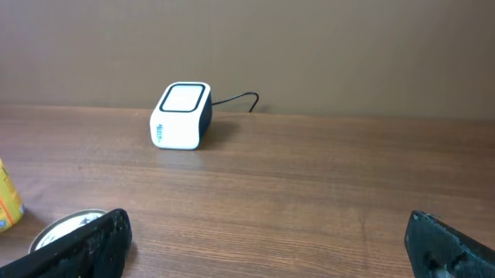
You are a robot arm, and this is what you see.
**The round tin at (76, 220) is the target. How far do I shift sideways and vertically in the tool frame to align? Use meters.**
0.212 left, then 0.159 down

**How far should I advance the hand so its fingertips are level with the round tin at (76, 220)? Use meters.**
0.163

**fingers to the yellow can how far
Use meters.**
0.403

